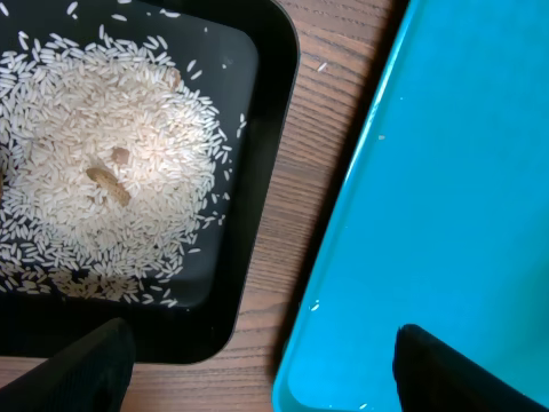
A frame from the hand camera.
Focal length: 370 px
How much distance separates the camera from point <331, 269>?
about 9.9 in

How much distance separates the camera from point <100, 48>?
about 7.0 in

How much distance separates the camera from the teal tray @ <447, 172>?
about 9.8 in

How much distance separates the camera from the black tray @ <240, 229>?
about 8.2 in

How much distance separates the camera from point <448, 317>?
about 11.3 in

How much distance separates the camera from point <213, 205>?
about 8.5 in

